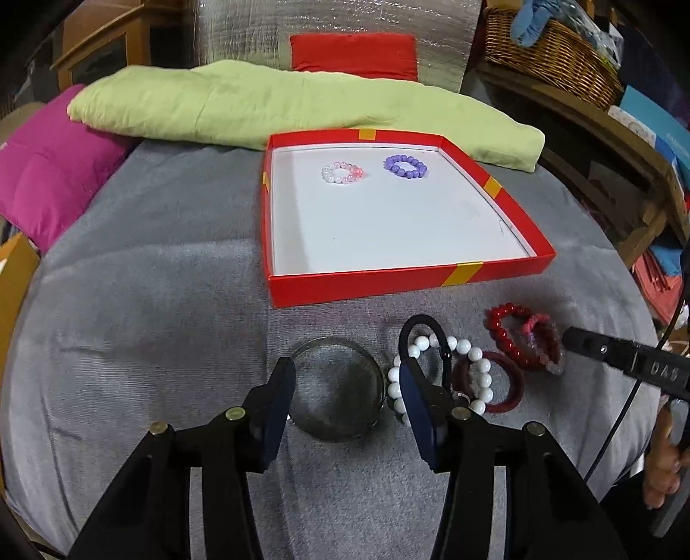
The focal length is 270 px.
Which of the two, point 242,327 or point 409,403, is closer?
point 409,403

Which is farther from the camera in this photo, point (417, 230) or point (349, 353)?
point (417, 230)

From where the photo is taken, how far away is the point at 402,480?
118 mm

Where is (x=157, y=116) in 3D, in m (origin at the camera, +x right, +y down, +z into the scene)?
(-0.269, -0.258, 0.241)

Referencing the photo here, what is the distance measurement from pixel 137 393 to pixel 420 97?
57.0 cm

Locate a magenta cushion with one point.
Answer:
(48, 181)

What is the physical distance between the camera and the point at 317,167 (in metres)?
0.290

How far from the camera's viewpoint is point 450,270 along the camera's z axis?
0.176 meters

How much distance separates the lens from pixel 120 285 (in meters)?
0.172

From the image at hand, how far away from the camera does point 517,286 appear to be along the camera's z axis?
207mm

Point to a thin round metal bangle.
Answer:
(341, 388)

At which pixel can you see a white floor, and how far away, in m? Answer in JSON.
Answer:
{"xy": [395, 222], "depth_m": 0.234}

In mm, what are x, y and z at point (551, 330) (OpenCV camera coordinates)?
(179, 30, 176)

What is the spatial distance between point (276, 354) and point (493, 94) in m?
1.209

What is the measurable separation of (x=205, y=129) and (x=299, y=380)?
14.06 inches

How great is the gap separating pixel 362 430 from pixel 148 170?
0.430 metres

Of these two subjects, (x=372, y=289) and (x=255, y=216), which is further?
(x=255, y=216)

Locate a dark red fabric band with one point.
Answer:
(509, 384)

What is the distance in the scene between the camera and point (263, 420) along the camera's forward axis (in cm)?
7.5

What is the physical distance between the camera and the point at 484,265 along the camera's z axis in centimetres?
18.0

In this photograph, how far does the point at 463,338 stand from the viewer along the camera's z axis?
6.74 inches
